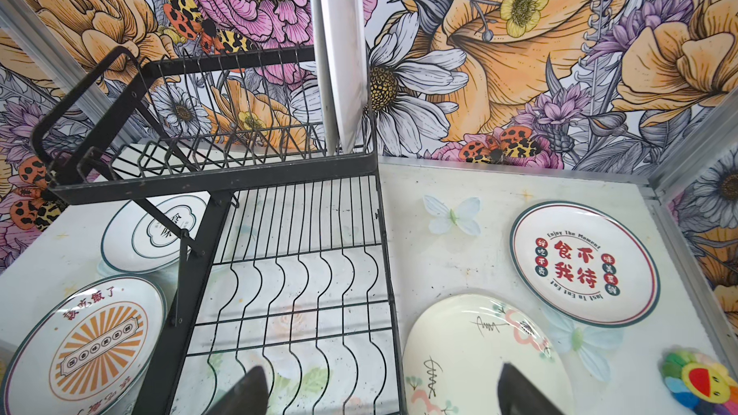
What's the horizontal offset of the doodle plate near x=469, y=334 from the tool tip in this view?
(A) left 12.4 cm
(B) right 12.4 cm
B

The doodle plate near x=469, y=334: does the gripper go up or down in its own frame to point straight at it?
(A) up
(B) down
B

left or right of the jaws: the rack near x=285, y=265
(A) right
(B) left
B

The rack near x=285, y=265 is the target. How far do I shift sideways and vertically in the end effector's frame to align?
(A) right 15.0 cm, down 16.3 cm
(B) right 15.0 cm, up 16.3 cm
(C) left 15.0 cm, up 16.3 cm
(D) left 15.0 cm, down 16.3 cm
D

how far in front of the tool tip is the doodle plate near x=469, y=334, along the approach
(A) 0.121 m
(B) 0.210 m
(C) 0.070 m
B

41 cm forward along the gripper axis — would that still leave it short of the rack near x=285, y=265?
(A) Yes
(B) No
B

